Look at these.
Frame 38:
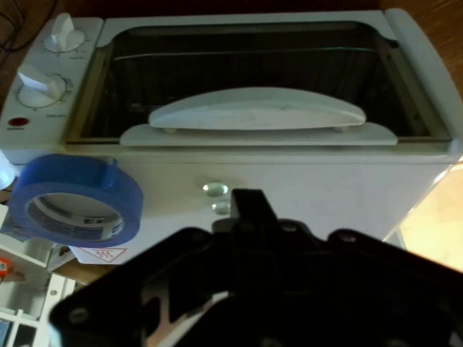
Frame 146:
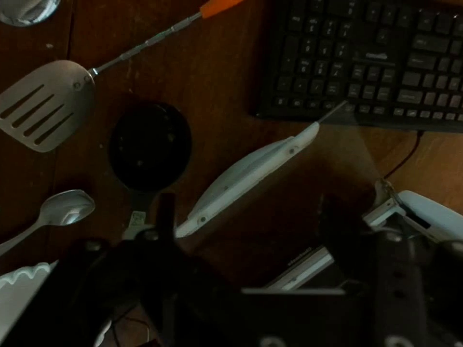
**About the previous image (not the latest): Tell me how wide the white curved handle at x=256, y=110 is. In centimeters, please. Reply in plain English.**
I'd put it at 2.8 cm.

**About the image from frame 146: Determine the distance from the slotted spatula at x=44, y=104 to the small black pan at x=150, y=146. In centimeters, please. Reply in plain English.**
About 11.0 cm.

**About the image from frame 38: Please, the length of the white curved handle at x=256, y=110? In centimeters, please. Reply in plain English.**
My estimate is 13.8 cm.

